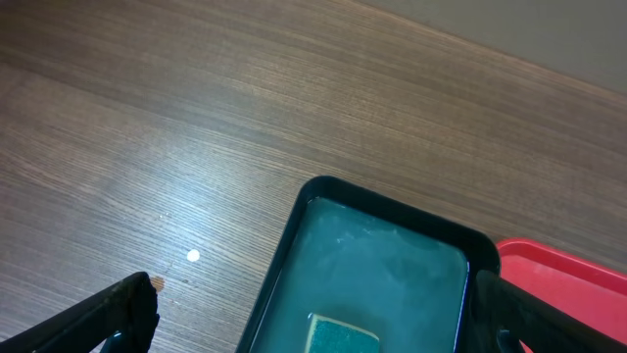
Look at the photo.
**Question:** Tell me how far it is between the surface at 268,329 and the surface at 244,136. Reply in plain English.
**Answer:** The surface at 268,329 and the surface at 244,136 are 19.3cm apart.

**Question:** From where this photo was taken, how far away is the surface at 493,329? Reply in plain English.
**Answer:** Measured from the camera, the surface at 493,329 is 8.4cm away.

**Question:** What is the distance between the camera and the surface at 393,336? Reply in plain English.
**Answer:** The camera is separated from the surface at 393,336 by 28.0cm.

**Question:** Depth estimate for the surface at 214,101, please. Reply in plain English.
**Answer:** The depth of the surface at 214,101 is 35.8cm.

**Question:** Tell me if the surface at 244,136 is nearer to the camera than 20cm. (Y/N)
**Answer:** N

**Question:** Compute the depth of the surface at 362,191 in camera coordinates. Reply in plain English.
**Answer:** From where the picture was taken, the surface at 362,191 is about 29.0cm away.

